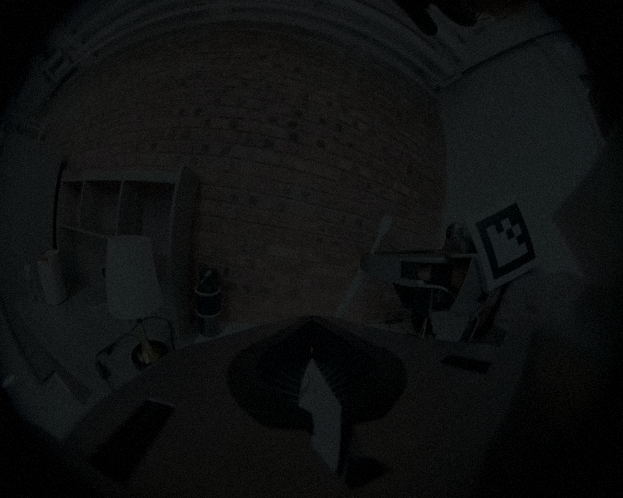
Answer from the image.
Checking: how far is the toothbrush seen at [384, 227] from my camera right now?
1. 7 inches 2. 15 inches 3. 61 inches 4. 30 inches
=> 1
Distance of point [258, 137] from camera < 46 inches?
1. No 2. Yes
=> 2
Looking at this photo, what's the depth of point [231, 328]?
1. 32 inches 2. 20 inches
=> 2
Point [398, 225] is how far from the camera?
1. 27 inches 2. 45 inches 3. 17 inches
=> 1
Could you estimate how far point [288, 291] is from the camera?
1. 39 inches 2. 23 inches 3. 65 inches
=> 2
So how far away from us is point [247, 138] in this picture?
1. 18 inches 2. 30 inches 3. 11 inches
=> 1
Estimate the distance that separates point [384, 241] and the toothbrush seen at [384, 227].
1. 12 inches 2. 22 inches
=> 2
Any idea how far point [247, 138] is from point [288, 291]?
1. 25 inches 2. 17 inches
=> 1
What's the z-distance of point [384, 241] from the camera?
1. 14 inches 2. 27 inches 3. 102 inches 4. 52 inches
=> 2
